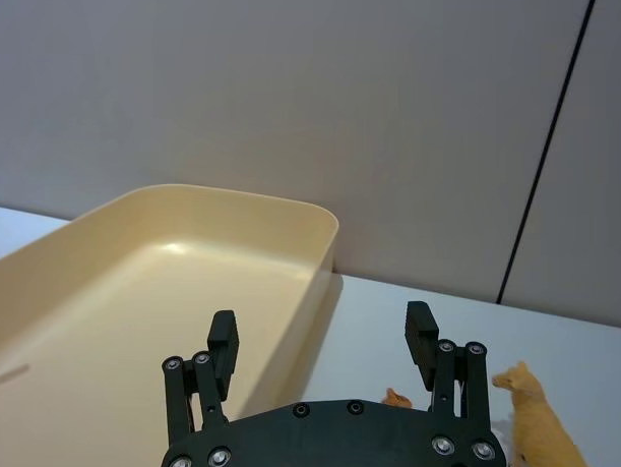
As far as I can tell, point (70, 369) is 33.6 cm from the camera.
Out of point (371, 118) and point (144, 91), the one further from the camera is point (144, 91).
The segment joining point (514, 9) and point (540, 220) has a length of 18.2 cm.
As the crow flies, point (371, 118) to point (557, 159) is 16.5 cm.
The distance from the camera to point (514, 9) is 30.4 cm.
The camera is separated from point (540, 220) by 37.0 cm.
From the lens, point (557, 159) is about 34.1 cm away.
The segment joining point (144, 91) and point (70, 369) has a length of 29.1 cm.
